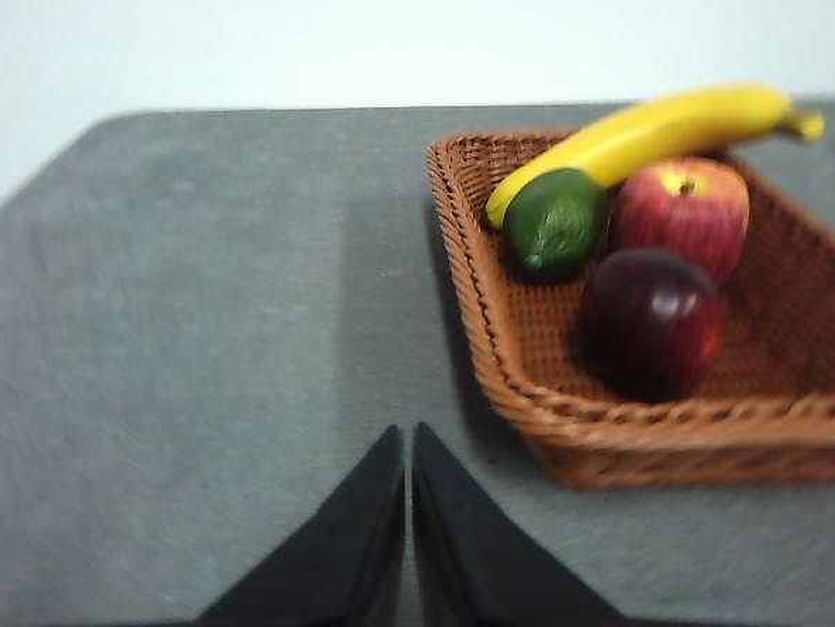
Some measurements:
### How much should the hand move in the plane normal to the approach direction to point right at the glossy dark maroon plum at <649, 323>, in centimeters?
The gripper should go 10.0 cm right and 3.7 cm down.

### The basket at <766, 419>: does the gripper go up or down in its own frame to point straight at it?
In the gripper frame, pointing straight at the basket at <766, 419> requires the gripper to move down.

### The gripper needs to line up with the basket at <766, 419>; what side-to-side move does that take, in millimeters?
Best guess: 117 mm right.

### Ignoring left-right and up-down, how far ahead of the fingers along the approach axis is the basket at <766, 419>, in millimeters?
79 mm or so.

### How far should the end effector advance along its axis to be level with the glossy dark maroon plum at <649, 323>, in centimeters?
I'd say 14.3 cm.

